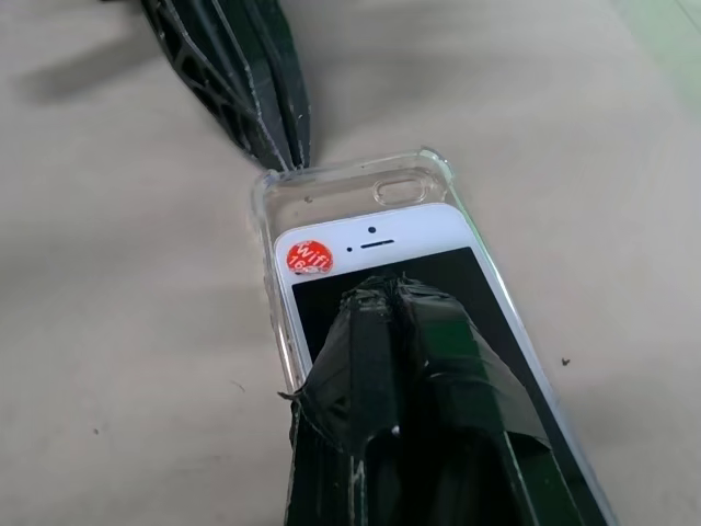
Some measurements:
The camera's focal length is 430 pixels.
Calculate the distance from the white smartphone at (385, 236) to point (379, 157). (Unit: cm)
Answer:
It's about 2.6 centimetres.
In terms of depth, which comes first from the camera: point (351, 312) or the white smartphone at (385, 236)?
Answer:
That would be point (351, 312).
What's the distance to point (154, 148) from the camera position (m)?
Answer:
Somewhere near 0.117 metres.
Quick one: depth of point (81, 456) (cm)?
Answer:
Approximately 8.8 centimetres.
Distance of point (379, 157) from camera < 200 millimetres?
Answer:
yes
